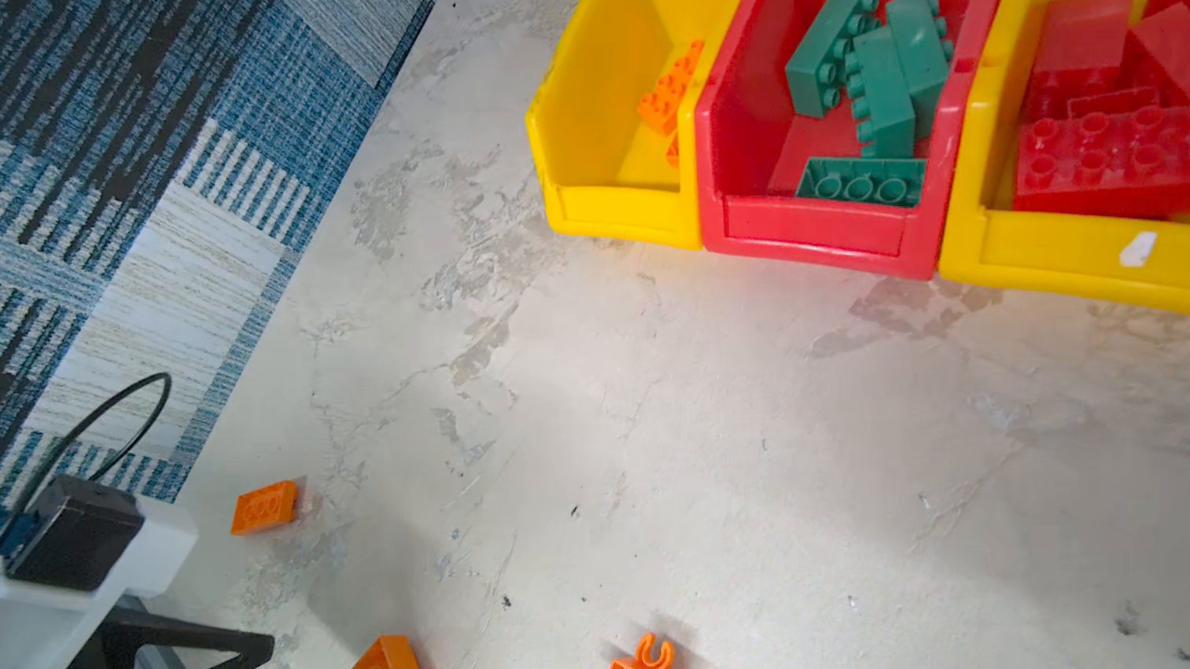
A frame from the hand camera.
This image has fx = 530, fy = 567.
Report the longest visible dimension of the long green lego seen at (x=876, y=82). (Unit: millimeters) Answer in a sentence.
=> Measured along its longest side, the long green lego seen at (x=876, y=82) is about 67 millimetres.
Which is at less depth: the small orange brick seen at (x=267, y=508) or the long green lego seen at (x=876, y=82)? Answer in a sentence.
=> Measured from the camera, the closer of the small orange brick seen at (x=267, y=508) and the long green lego seen at (x=876, y=82) is the long green lego.
please estimate depth for the red bin seen at (x=755, y=145)
(Unit: millimeters) Answer in a sentence.
=> The estimated depth of the red bin seen at (x=755, y=145) from the camera is 297 millimetres.
I need the actual distance from the red bin seen at (x=755, y=145) to the small orange brick seen at (x=267, y=508), not the on-screen one. (Unit: millimeters) Answer in a sentence.
=> The segment joining the red bin seen at (x=755, y=145) and the small orange brick seen at (x=267, y=508) has a length of 453 millimetres.
